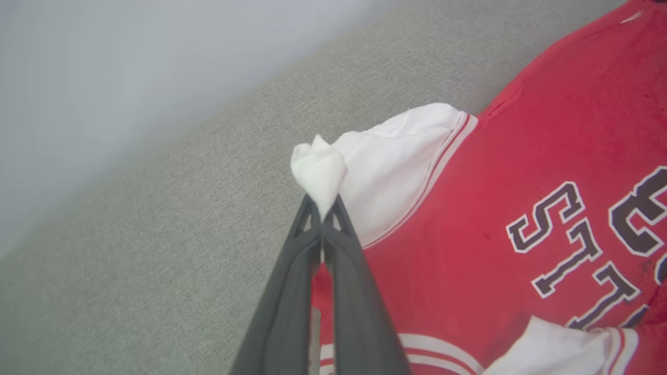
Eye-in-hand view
Q: How far away does the spot at (210, 57) sit from the point where this was shot? Answer in a sentence.
A: I'd estimate 38.3 centimetres.
Q: Find the garment and give the pixel.
A: (520, 171)
Q: Tell me the distance between the camera and the spot at (605, 73). Answer in a sentence.
A: It's about 24.1 centimetres away.
